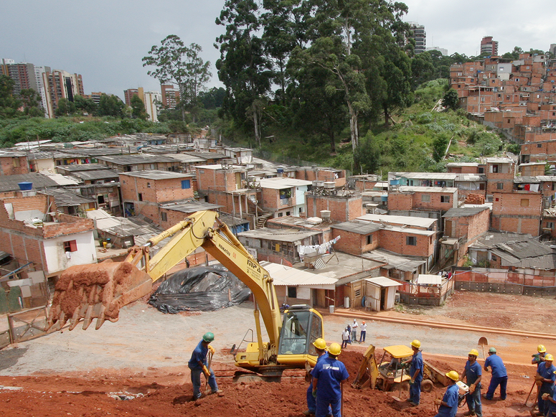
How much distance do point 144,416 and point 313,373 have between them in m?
3.54

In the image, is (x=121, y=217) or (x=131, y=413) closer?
(x=131, y=413)

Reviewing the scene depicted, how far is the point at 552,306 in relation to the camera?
62.2ft

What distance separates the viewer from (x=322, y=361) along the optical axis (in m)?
7.59

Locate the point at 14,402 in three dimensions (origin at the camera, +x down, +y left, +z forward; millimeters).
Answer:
(3809, 5101, 9287)

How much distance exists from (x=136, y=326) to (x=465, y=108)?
184ft

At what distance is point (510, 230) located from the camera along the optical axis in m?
28.6

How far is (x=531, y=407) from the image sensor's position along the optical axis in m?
9.72

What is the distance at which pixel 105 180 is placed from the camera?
35.4m

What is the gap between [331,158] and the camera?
160ft

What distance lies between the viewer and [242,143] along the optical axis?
188 ft

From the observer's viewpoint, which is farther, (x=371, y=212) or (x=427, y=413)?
(x=371, y=212)

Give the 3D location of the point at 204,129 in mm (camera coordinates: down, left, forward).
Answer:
(-12050, 10979, 69535)

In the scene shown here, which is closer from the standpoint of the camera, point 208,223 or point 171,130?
point 208,223

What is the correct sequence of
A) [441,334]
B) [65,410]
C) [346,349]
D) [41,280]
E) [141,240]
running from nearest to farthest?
1. [65,410]
2. [346,349]
3. [441,334]
4. [41,280]
5. [141,240]

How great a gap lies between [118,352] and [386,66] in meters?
43.0

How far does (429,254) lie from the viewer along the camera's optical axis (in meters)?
23.5

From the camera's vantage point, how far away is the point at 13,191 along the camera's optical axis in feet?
89.5

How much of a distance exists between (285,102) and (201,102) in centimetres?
2439

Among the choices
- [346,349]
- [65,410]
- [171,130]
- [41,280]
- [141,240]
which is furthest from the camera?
[171,130]

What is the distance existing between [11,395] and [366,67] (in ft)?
141

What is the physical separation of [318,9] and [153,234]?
31.6 metres

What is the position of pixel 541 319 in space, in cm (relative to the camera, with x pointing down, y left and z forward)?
(479, -1141, 1765)
